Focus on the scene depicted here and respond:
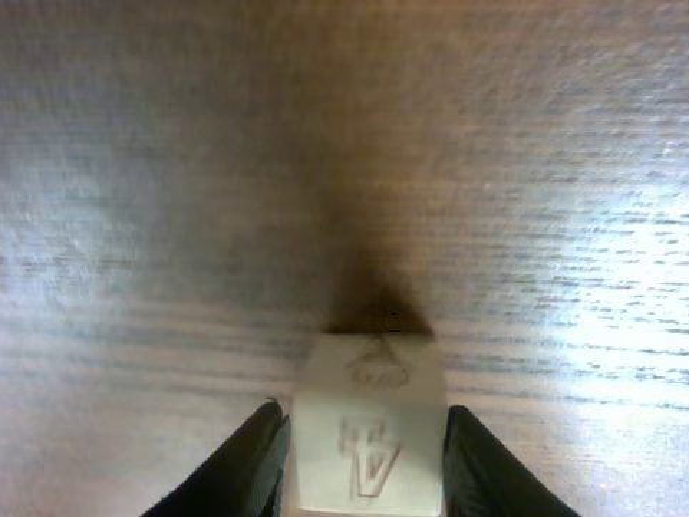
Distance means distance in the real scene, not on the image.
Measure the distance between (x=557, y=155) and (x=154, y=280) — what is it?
0.316 feet

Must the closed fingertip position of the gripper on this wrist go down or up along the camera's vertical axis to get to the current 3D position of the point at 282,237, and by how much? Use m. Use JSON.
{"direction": "up", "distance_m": 0.039}

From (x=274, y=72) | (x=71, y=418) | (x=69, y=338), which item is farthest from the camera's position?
(x=71, y=418)

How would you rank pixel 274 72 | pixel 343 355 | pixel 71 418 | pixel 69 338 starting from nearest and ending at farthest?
pixel 274 72 < pixel 343 355 < pixel 69 338 < pixel 71 418

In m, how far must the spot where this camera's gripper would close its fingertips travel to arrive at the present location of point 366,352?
0.018

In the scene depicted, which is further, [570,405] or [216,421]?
[216,421]

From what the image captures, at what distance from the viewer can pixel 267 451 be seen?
8.0cm

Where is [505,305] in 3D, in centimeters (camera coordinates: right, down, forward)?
(3.7, 1.1, 10.7)

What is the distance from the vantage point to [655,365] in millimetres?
110

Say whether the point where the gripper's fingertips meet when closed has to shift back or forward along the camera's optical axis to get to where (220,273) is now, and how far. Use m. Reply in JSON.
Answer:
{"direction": "forward", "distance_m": 0.018}

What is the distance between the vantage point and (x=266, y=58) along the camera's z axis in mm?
83

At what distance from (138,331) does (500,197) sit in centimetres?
10.0

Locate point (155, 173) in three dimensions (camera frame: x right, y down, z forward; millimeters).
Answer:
(-40, -18, 100)

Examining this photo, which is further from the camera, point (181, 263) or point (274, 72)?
point (181, 263)

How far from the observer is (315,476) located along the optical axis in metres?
0.089

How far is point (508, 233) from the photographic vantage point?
0.096 metres

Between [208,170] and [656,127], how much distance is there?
8.5 centimetres

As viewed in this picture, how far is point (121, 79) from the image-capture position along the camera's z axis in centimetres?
8.9

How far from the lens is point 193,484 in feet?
0.205

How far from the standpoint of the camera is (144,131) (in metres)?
0.095

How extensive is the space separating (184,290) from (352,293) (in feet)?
0.140

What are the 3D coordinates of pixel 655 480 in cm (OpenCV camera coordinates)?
(9.4, 6.7, 13.6)

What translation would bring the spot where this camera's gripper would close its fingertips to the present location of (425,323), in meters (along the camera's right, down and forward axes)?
(0.016, -0.019, 0.018)

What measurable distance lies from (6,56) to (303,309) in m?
0.079

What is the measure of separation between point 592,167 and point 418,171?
0.032 metres

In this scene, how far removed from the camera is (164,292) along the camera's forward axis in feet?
0.392

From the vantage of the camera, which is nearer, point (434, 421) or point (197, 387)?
point (434, 421)
